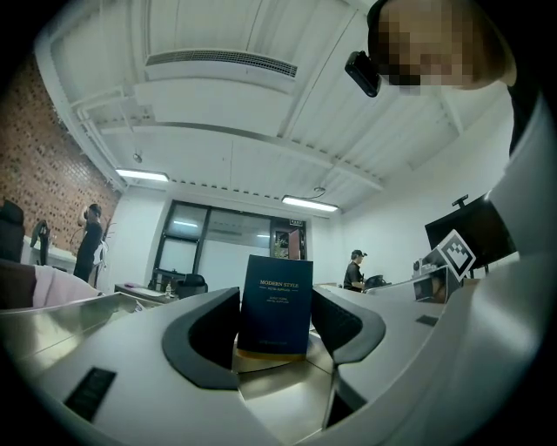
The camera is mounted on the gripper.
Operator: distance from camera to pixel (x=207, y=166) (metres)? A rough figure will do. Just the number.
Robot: 2.3
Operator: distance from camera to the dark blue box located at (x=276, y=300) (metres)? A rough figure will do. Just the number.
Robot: 0.1
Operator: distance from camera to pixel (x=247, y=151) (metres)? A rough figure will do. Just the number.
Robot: 2.0
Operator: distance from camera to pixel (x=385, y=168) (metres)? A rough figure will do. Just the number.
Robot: 2.2
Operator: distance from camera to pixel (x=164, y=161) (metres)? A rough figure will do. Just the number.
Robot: 2.0
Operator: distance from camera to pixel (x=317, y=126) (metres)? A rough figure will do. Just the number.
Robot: 1.6
